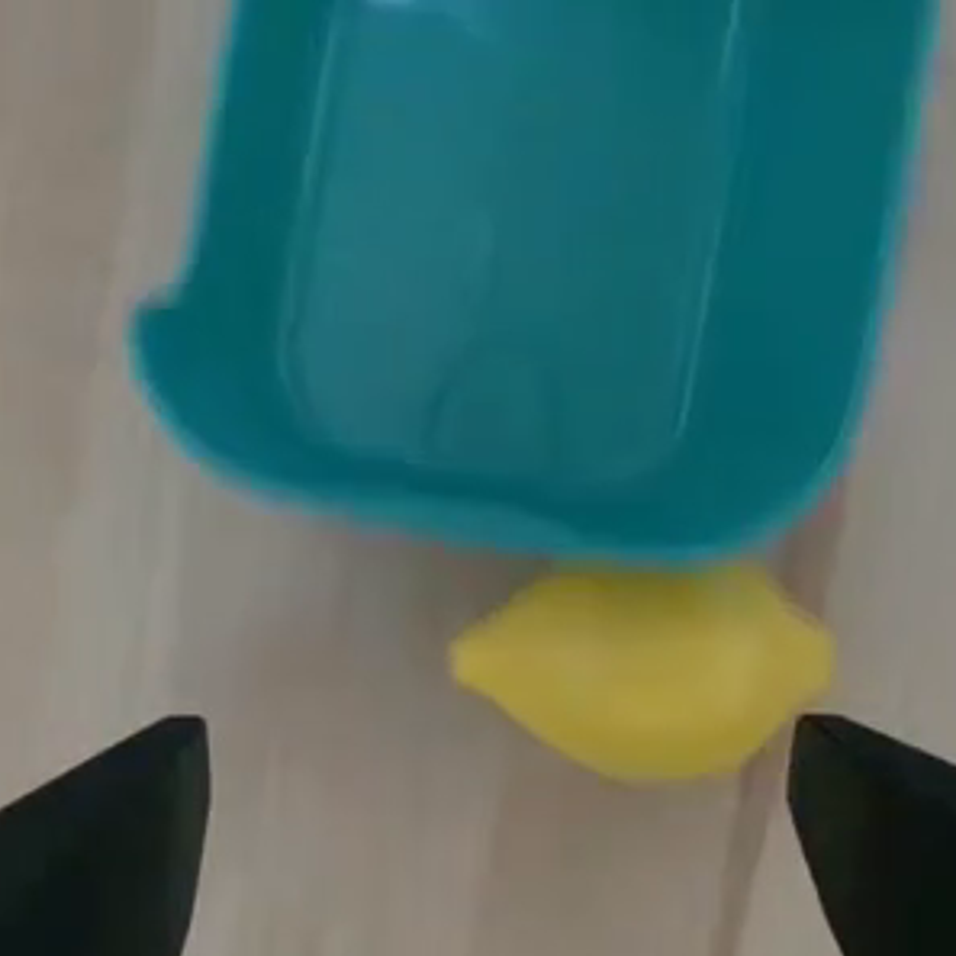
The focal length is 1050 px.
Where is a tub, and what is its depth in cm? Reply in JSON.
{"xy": [539, 275], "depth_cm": 19.8}
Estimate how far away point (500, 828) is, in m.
0.20
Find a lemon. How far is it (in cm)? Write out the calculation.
Position in the image: (642, 671)
Endpoints: (456, 680), (832, 666)
Span in pixels = √((832 − 456)² + (680 − 666)²) = 376 px
Real span ≈ 6.3 cm
Depth = focal length × real span / span in pixels = 1050 × 6.3 / 376 = 17.6 cm
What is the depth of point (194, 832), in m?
0.10
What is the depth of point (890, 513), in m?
0.20
